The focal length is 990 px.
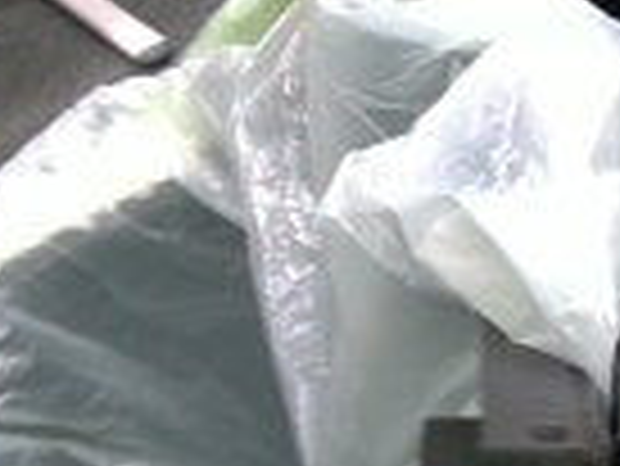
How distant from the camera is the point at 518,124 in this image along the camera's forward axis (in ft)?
0.428

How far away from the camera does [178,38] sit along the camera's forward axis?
192.6cm

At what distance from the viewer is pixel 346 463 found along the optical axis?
158 millimetres

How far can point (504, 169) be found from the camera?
5.05 inches

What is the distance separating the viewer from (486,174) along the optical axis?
0.129 meters

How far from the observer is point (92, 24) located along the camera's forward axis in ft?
6.312

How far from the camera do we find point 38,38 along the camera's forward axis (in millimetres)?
1950

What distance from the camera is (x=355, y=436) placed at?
156 mm
